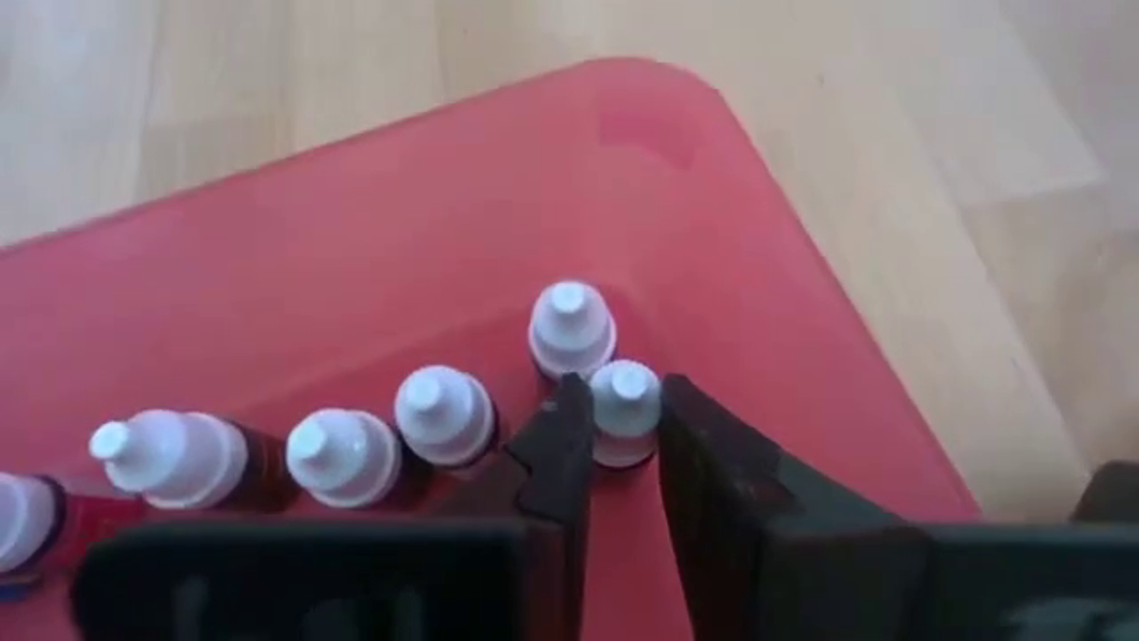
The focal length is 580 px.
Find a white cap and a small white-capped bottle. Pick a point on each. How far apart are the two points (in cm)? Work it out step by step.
White cap: at (572, 319), depth ≈ 10.2 cm
Small white-capped bottle: at (623, 383), depth ≈ 9.6 cm
Offset in the image plane ≈ 1.4 cm
Depth offset = 10.2 − 9.6 = 0.6 cm
Straight-line distance = √(offset in the image plane² + depth offset²) = √(1.4² + 0.6²) = 1.5 cm
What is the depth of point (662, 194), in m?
0.16
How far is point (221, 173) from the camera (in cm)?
17.1
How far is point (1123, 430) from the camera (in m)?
0.14
